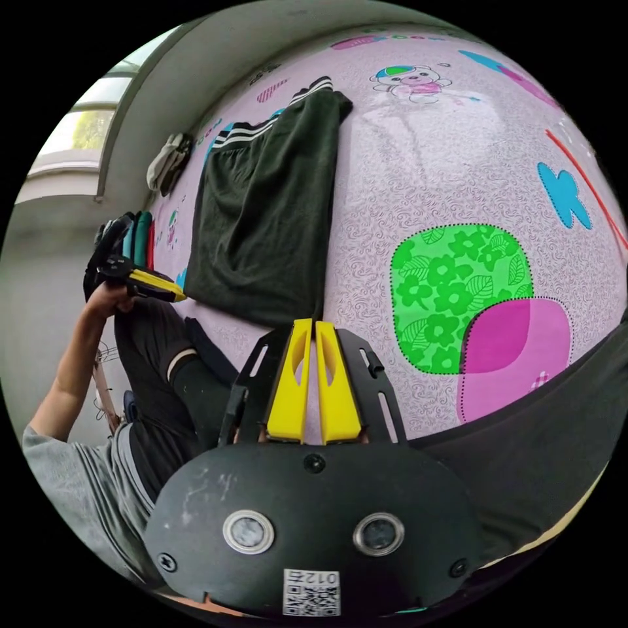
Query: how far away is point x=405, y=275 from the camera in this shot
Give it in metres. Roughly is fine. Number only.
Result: 0.16
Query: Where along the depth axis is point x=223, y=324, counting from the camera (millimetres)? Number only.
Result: 322
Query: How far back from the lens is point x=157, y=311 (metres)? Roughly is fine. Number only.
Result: 0.35
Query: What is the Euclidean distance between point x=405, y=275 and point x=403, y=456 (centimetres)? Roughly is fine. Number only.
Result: 16
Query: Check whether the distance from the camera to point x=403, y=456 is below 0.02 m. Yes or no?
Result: no
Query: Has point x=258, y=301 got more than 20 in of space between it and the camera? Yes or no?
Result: no
